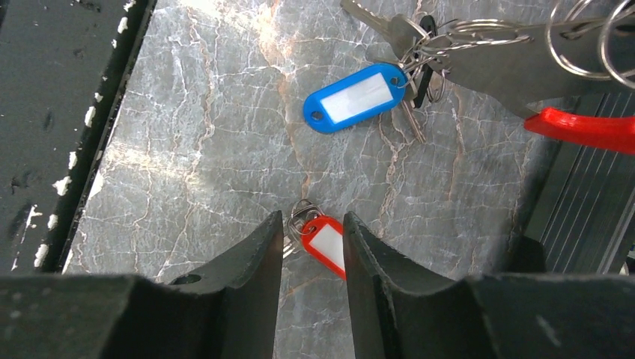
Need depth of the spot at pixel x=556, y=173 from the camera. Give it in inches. 7.0
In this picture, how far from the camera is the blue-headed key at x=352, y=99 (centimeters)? 14.4
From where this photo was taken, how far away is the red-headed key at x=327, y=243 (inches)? 6.7
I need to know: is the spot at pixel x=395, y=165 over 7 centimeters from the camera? Yes
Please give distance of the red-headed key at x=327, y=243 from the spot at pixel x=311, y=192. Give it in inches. 1.1
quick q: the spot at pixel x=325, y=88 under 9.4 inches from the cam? Yes
